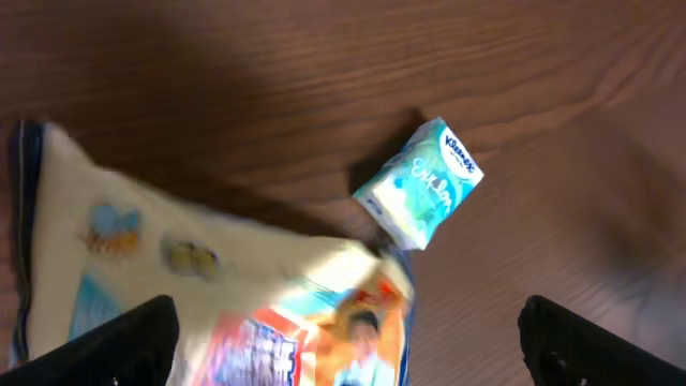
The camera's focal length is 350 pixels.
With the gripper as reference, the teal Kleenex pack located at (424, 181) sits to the right.
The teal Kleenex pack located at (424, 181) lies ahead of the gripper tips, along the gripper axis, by 11cm.
